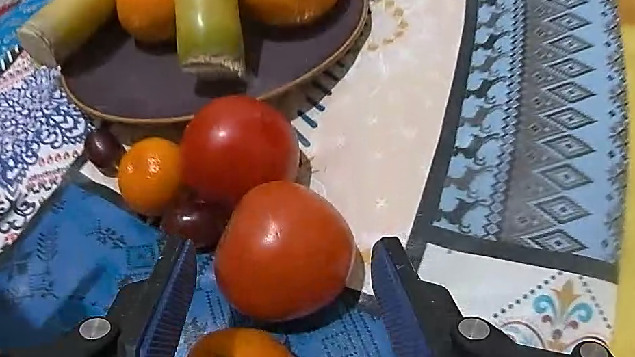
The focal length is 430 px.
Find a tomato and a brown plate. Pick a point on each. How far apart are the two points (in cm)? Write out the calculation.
Tomato: pixel (237, 144), depth ≈ 15.3 cm
Brown plate: pixel (115, 79), depth ≈ 23.9 cm
Offset in the image plane ≈ 9.2 cm
Depth offset = 23.9 - 15.3 = 8.6 cm
Straight-line distance = sqrt(offset in the image plane^2 + depth offset^2) = sqrt(9.2^2 + 8.6^2) = 12.6 cm
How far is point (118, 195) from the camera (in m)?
0.195
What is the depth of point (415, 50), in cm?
20.9
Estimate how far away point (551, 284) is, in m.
0.125
